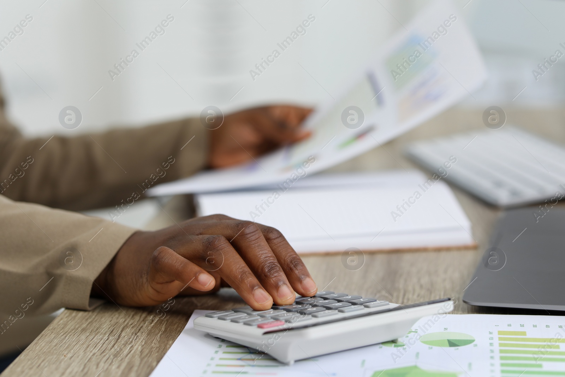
longest side of the calculator keypad (millimetres) = 116
